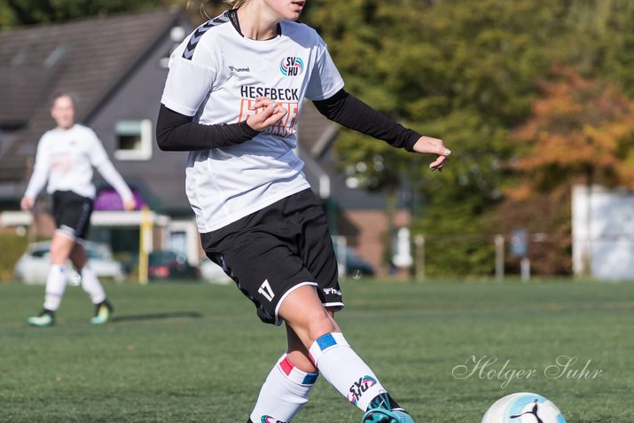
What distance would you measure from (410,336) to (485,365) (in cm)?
353

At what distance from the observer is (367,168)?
164 feet

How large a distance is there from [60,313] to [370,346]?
6568 millimetres

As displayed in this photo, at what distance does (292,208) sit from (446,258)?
37714mm

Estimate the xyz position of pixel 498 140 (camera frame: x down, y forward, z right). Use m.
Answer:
(-1.97, 46.21, 5.03)

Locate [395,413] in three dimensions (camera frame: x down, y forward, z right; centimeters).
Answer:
(66, 542, 25)

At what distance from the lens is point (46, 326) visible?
1689 cm

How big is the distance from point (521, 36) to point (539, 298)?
21.8 m

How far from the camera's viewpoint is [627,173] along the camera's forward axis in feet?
141

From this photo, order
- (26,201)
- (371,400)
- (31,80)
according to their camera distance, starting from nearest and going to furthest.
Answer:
(371,400), (26,201), (31,80)

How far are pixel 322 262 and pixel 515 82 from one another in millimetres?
42493

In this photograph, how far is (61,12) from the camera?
64.8 metres

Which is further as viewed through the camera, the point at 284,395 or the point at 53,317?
the point at 53,317

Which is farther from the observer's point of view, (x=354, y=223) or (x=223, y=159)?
(x=354, y=223)

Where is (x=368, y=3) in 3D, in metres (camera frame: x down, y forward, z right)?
(-6.58, 52.63, 1.63)

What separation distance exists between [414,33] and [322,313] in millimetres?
42212

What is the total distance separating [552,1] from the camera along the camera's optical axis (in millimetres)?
47430

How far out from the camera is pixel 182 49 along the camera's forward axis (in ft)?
20.6

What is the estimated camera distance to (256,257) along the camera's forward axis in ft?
20.3

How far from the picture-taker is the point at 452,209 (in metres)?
46.0

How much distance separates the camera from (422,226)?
45.7m

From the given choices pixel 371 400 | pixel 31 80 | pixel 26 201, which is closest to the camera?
pixel 371 400

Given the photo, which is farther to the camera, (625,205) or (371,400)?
(625,205)
